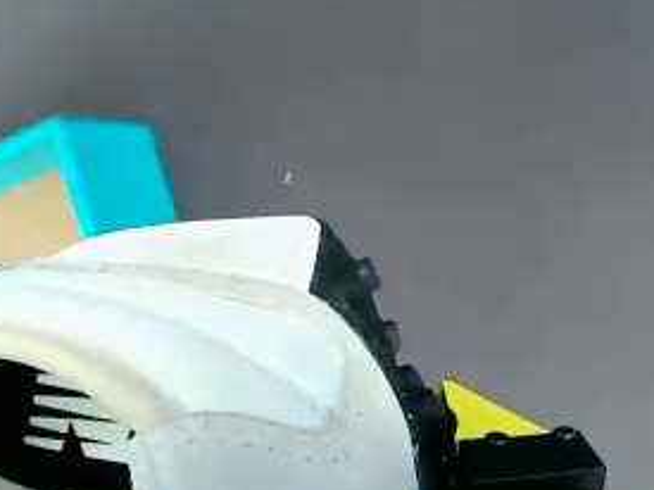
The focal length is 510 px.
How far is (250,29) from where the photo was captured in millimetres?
371

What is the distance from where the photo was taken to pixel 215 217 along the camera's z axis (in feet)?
1.318

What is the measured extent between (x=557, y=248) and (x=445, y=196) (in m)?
0.112

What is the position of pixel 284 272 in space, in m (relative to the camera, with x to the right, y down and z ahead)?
(-0.009, 0.006, 0.110)

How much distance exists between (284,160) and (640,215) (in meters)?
0.321

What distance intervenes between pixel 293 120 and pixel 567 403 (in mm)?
365

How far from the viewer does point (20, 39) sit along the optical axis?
0.373 metres

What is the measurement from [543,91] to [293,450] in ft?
1.283

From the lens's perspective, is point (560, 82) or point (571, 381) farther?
point (571, 381)

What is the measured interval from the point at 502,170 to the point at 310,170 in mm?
156

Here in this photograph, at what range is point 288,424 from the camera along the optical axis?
68 millimetres

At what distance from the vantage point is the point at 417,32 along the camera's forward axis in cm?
36.8

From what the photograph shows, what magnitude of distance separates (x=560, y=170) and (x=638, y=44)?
0.145 metres

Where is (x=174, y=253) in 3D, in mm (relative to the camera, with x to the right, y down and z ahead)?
(-37, 3, 117)

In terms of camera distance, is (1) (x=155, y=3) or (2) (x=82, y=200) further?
(1) (x=155, y=3)

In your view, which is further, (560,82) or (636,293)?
(636,293)

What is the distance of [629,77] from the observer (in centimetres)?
36.9

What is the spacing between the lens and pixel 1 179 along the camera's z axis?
0.359 m

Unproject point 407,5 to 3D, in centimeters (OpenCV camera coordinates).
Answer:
(6.1, -18.9, 36.4)

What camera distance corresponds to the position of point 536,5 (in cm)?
36.0

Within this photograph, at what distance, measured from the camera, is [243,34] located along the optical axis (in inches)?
14.63
